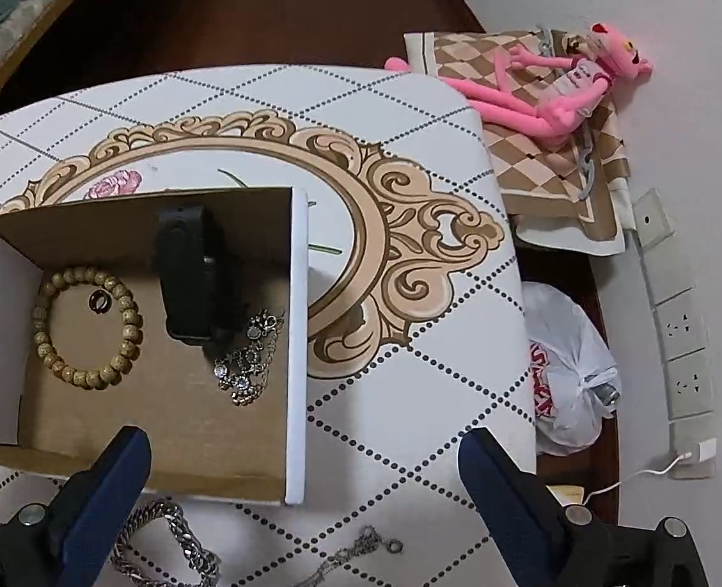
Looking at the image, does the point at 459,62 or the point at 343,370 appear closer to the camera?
the point at 343,370

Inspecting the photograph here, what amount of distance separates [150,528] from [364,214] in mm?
216

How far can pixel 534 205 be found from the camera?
54.9cm

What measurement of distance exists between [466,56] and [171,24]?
101.2 cm

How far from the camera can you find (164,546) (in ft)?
0.50

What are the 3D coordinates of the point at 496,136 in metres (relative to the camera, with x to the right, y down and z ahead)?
(0.232, -0.262, 0.596)

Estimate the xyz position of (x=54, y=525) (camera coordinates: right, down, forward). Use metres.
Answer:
(-0.060, 0.046, 0.051)

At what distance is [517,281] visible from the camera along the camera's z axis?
9.24 inches

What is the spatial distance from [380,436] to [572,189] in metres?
0.59

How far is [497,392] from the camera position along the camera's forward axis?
206mm

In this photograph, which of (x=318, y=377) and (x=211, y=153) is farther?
(x=211, y=153)

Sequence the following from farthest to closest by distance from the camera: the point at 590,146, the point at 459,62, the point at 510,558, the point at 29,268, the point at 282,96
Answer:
1. the point at 459,62
2. the point at 590,146
3. the point at 282,96
4. the point at 29,268
5. the point at 510,558

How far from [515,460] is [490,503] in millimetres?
123

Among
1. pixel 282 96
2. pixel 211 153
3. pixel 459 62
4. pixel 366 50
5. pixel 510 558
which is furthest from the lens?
pixel 366 50

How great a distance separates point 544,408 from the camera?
19.20 inches

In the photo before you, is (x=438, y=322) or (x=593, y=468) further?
(x=593, y=468)

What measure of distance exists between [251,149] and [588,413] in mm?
571

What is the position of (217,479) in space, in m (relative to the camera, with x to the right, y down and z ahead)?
(-0.064, 0.085, 0.157)

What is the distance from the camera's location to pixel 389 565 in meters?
0.17

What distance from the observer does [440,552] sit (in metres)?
0.17

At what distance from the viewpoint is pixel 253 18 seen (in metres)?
1.04

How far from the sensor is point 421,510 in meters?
0.18

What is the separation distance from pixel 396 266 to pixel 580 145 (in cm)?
59.1
